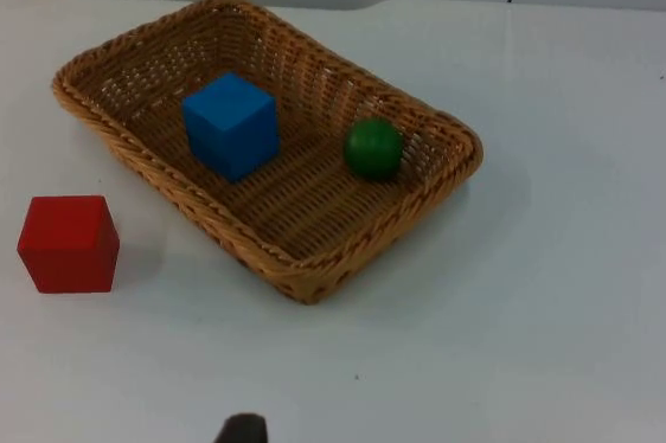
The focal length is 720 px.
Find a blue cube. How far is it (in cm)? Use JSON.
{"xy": [230, 115], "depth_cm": 50.9}
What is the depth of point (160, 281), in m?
0.497
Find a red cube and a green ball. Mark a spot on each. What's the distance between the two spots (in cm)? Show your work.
Red cube: at (69, 243), depth ≈ 45.7 cm
Green ball: at (375, 141), depth ≈ 50.9 cm
Gap across the image ≈ 21.2 cm
Depth gap = 50.9 - 45.7 = 5.2 cm
Total distance = √(gap across the image² + depth gap²) = √(21.2² + 5.2²) = 21.8 cm
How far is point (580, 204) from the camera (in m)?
0.526
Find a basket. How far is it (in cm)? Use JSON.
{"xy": [301, 222], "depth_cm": 50.9}
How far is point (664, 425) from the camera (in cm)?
41.7
